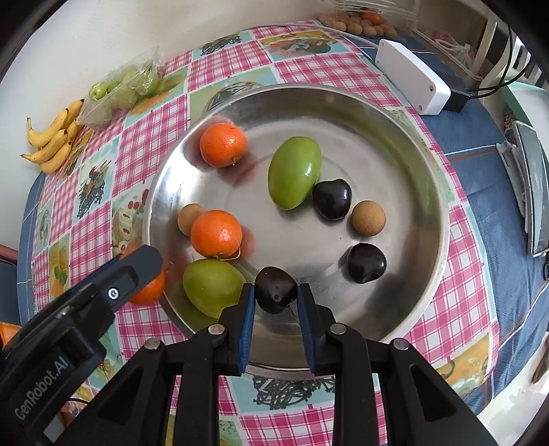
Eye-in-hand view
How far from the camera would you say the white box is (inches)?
From the lens, the white box is about 5.9 inches away.
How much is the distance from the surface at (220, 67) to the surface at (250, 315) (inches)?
In the real scene, the surface at (220, 67) and the surface at (250, 315) are separated by 12.8 inches, point to point.
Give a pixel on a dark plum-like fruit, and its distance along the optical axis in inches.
(275, 290), 4.6 inches
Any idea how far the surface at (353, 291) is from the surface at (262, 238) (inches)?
In the real scene, the surface at (353, 291) and the surface at (262, 238) are separated by 3.2 inches, point to point.
